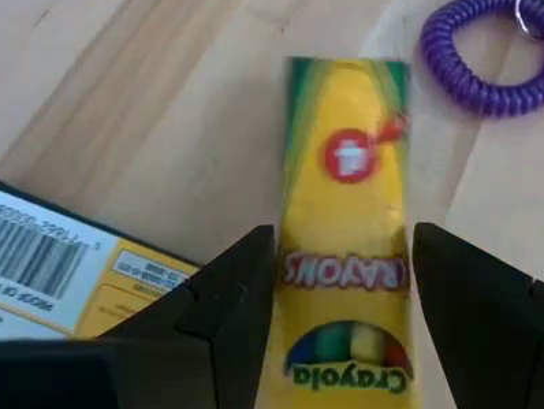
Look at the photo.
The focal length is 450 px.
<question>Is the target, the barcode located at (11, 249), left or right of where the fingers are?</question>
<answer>Left</answer>
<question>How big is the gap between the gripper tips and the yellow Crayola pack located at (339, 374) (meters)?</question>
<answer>0.028 meters</answer>
